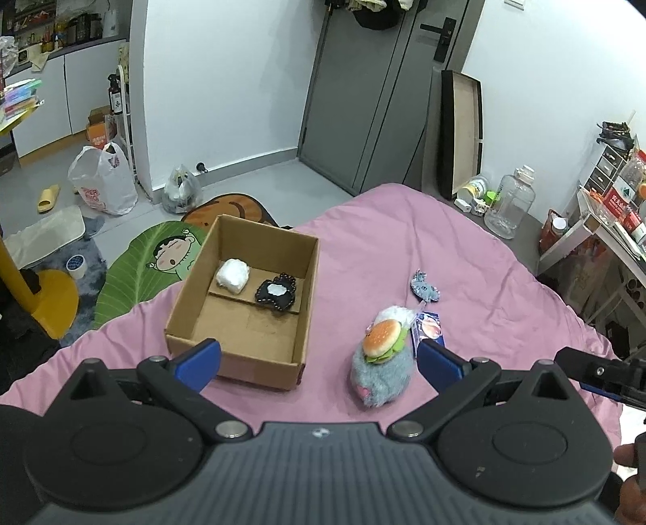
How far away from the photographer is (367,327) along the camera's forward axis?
0.439m

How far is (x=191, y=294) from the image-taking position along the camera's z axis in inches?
13.43

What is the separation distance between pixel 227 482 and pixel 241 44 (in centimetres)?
140.1

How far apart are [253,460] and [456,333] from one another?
18.64 inches

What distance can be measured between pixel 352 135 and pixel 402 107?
32.4 cm

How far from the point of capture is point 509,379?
0.080 m

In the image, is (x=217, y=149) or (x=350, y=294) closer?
(x=350, y=294)

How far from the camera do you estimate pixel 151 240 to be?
3.447ft

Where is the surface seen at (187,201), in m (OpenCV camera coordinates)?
(-0.561, -0.285, 1.165)

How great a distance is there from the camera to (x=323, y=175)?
1.646 m

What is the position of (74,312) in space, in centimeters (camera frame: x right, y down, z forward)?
(-82.3, 14.6, 74.8)

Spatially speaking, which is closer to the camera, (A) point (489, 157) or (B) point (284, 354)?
(B) point (284, 354)

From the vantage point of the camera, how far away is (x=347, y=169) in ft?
4.983

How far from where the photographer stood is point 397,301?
484 millimetres

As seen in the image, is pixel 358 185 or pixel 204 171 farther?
pixel 358 185

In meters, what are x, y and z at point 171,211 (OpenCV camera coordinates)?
(-0.645, -0.251, 1.180)

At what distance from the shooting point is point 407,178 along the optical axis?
129.6cm

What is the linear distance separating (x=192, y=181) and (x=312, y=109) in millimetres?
785

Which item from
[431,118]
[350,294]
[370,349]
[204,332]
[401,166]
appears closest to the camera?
[370,349]

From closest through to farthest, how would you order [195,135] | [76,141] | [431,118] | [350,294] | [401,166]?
1. [350,294]
2. [431,118]
3. [195,135]
4. [401,166]
5. [76,141]

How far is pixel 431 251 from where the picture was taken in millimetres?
579

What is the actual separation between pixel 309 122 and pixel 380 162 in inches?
19.89

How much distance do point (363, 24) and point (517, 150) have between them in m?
0.819
